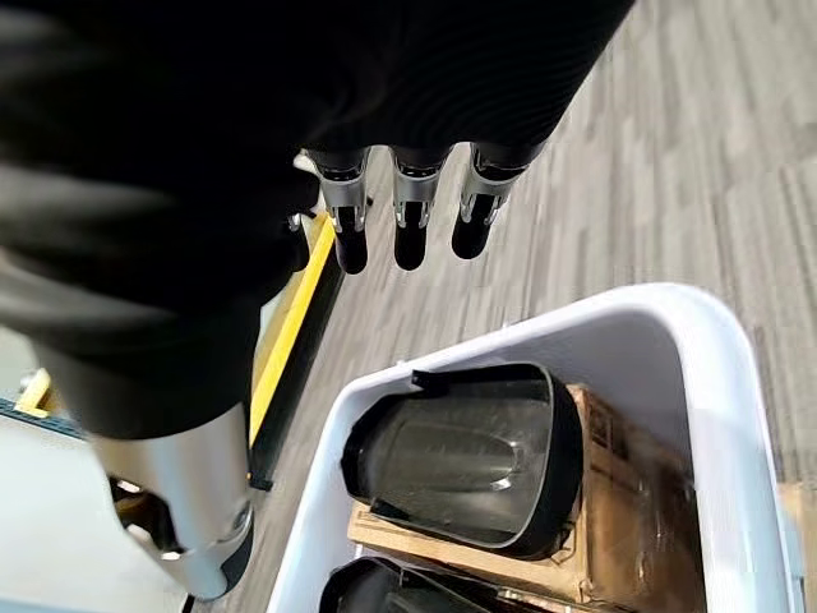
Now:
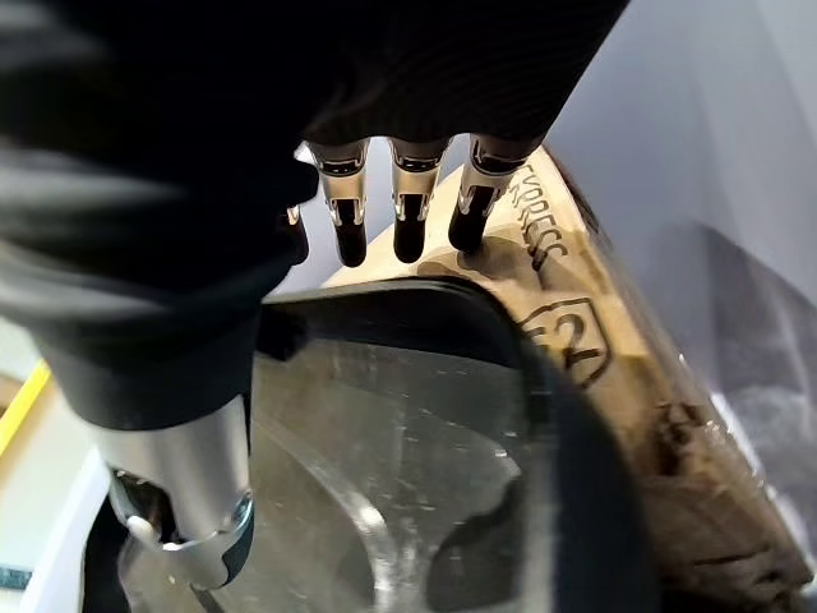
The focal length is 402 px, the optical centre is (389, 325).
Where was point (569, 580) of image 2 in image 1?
on the gripper
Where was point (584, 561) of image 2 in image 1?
on the gripper
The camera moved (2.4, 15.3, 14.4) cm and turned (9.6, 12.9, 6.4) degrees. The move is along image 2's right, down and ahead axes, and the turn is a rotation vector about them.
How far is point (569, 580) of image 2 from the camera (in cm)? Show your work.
Match in image 1: it moves with the camera, so can't triangulate
Estimated depth ~ 6.5 cm
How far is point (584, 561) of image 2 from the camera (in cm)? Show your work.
Match in image 1: it moves with the camera, so can't triangulate
Estimated depth ~ 6.9 cm
